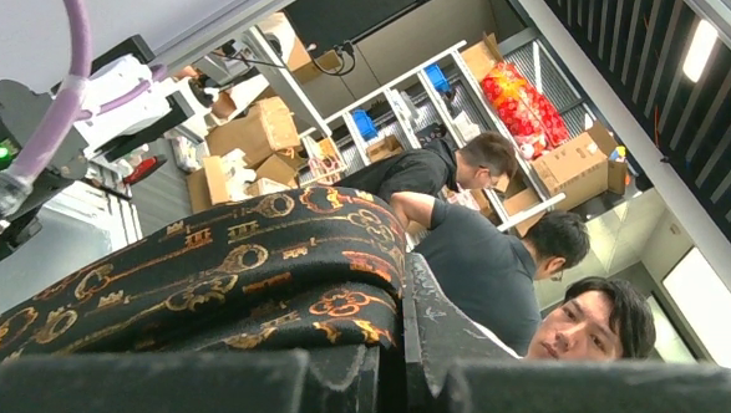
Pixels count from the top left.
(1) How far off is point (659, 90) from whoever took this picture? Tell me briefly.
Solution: About 3.51 metres.
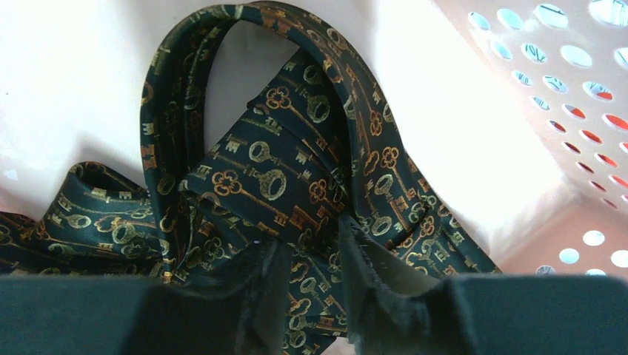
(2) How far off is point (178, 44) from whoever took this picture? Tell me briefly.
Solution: About 0.09 metres.
